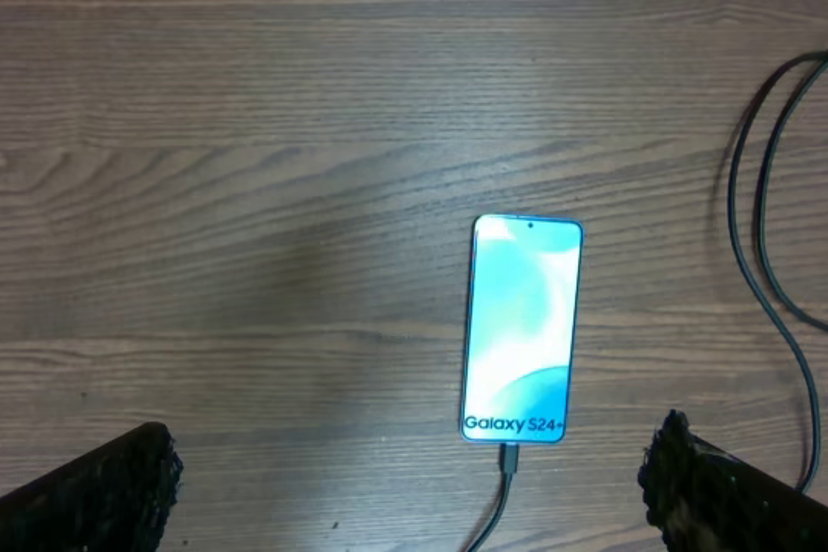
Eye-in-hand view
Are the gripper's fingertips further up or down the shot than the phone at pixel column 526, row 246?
down
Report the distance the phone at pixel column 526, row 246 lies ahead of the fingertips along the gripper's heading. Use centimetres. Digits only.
24.3
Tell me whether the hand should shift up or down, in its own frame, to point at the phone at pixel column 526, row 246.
down
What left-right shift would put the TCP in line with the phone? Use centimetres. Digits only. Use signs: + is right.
+7.3
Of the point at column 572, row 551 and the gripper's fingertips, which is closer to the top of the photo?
the gripper's fingertips
